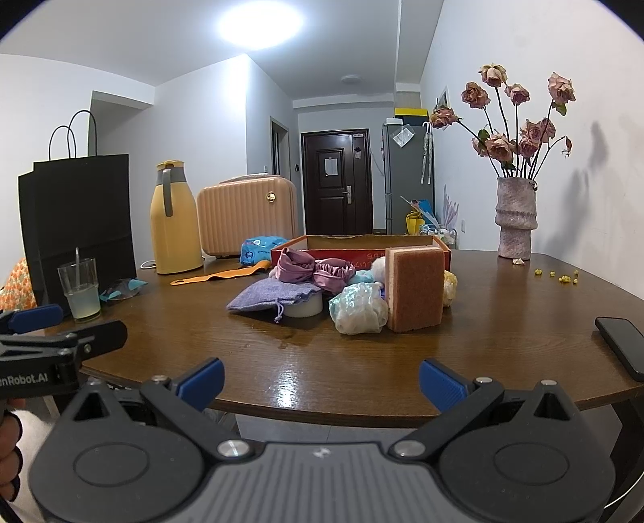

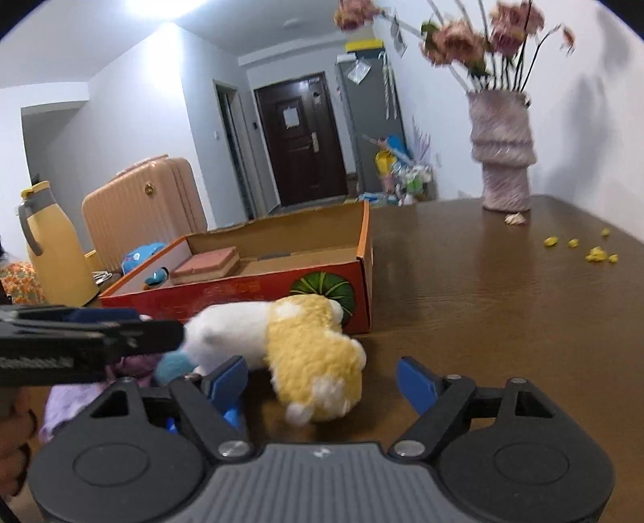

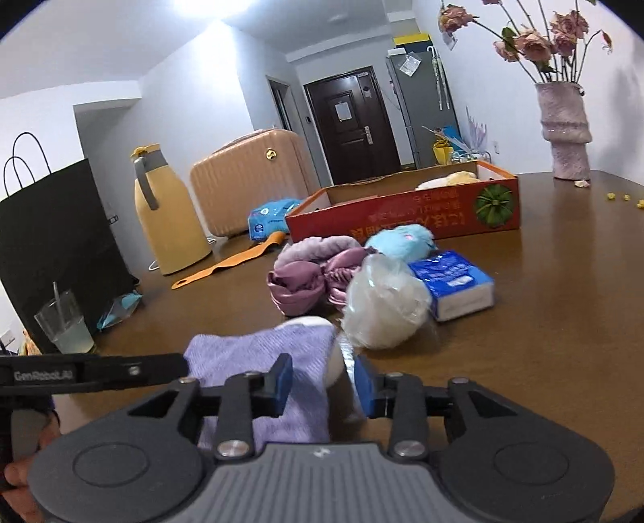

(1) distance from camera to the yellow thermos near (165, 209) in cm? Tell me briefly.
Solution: The yellow thermos near (165, 209) sits about 58.6 cm away.
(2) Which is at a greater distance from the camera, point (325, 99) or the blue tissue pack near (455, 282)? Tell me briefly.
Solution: I think point (325, 99).
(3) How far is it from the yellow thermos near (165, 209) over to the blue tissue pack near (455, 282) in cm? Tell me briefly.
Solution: It comes to 61.0 cm.
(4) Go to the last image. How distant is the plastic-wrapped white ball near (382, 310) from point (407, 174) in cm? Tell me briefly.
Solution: ~43.3 cm
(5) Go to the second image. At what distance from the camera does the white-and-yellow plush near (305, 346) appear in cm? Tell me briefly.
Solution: Roughly 17.5 cm.
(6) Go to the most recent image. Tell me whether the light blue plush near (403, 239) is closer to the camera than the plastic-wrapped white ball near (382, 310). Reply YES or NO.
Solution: NO
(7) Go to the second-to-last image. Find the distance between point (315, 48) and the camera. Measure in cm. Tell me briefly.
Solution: Depth: 353.3 cm.
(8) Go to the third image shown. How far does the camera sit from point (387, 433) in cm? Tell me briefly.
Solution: It's 15.1 cm away.
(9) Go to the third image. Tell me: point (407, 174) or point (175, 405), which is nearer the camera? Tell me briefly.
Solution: Going with point (175, 405).
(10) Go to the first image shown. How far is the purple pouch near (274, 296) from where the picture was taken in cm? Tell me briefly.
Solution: 39.0 cm, roughly.
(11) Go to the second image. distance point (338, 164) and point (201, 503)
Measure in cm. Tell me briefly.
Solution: roughly 488.9 cm
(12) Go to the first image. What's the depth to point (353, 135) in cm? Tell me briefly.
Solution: 461.0 cm, roughly.
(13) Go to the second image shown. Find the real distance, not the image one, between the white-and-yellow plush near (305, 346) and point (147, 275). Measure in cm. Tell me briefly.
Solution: Looks like 33.6 cm.
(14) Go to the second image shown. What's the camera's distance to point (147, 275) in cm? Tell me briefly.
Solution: The camera is 39.0 cm from point (147, 275).
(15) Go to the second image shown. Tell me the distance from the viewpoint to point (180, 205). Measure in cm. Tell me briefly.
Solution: 59.8 cm, roughly.
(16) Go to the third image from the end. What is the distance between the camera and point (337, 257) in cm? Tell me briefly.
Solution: The camera is 53.1 cm from point (337, 257).
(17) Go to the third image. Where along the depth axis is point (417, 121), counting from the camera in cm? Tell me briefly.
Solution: It's 263.3 cm away.
